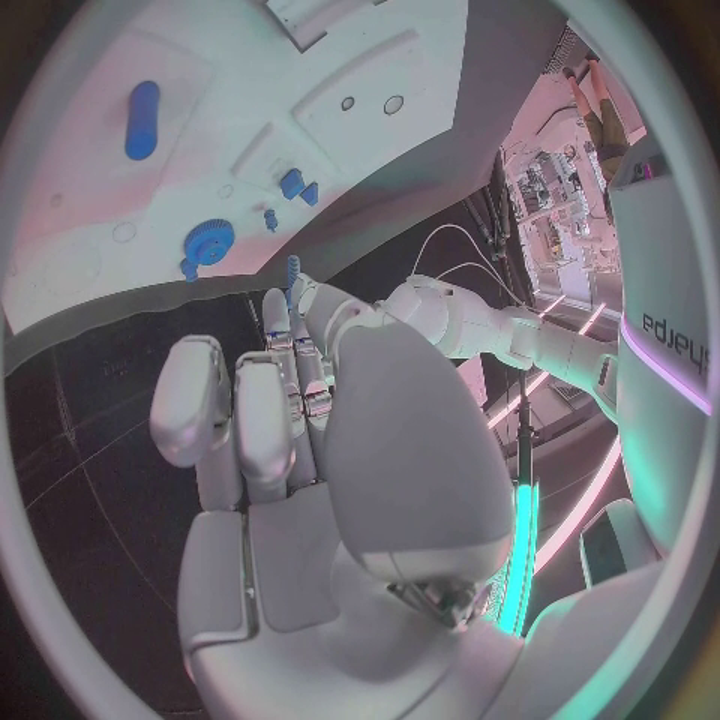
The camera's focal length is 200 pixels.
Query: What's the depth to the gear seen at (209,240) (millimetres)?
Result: 177 millimetres
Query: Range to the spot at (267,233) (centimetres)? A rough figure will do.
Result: 26 centimetres
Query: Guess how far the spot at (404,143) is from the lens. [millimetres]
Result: 199 millimetres
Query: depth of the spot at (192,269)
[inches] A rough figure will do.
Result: 8 inches
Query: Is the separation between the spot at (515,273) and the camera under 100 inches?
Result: yes
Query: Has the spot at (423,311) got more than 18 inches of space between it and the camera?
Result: no
